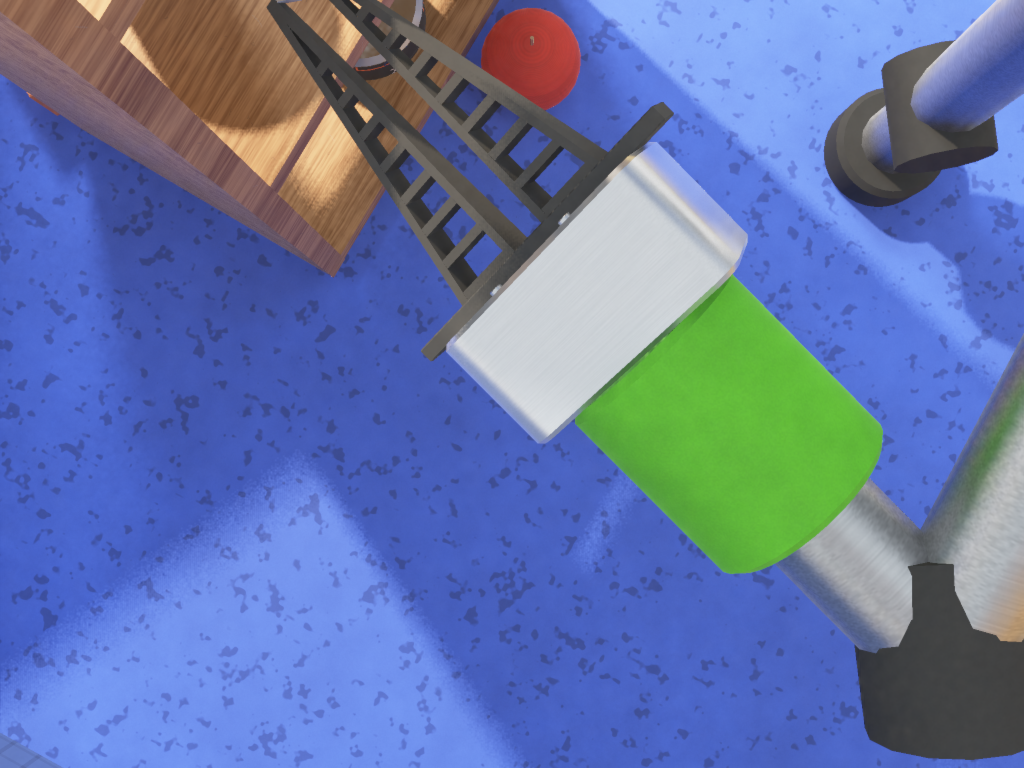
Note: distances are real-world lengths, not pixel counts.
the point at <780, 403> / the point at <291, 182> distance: 19 inches
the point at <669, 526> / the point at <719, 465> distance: 16 inches
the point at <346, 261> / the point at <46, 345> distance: 9 inches
